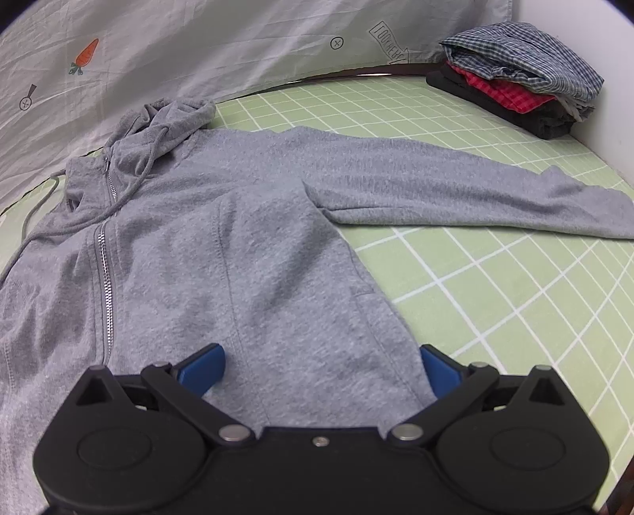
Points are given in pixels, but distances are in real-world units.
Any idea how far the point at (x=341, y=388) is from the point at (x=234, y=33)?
about 53.5cm
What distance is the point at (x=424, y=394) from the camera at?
about 12.8cm
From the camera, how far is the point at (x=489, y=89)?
about 37.1cm
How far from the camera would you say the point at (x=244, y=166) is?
about 26.3cm
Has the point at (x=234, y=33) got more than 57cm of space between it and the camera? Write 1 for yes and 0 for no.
0
